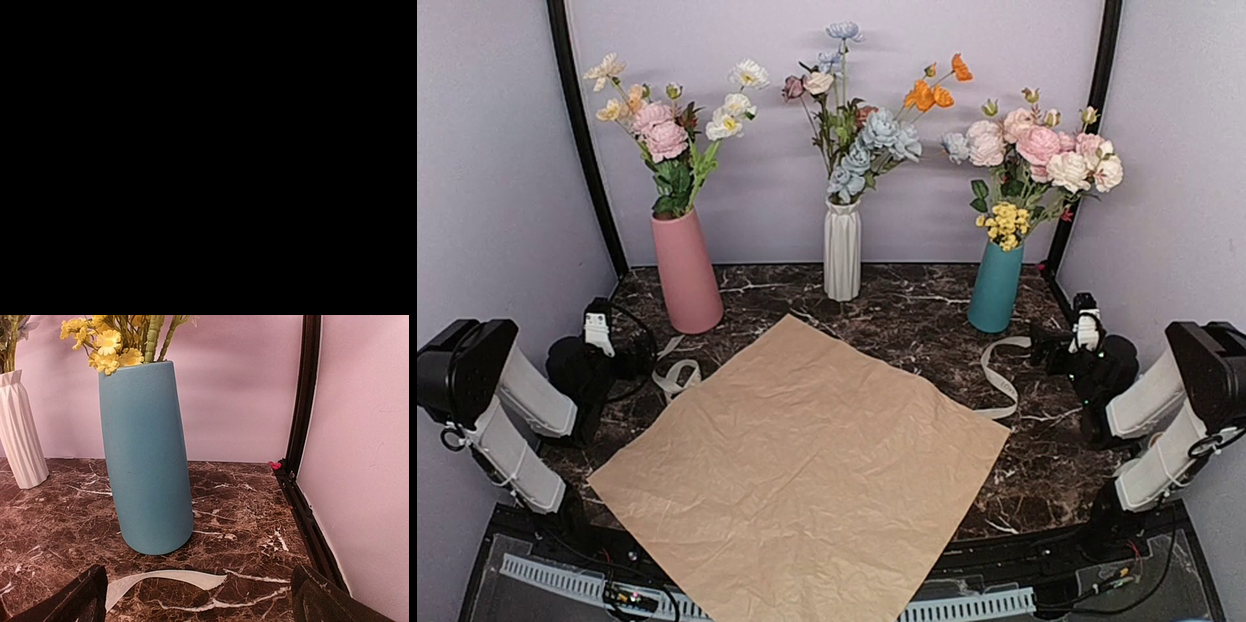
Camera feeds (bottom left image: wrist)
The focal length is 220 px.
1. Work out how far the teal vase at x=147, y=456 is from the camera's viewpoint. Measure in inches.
That's 7.6 in.
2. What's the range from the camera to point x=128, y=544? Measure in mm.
256 mm from the camera.
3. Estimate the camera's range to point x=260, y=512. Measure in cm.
Maybe 33.0 cm.
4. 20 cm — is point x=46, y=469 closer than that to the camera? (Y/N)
N.
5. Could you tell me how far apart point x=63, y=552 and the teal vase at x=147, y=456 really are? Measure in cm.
About 19.5 cm apart.
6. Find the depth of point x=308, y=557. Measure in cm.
Close to 25.3 cm.
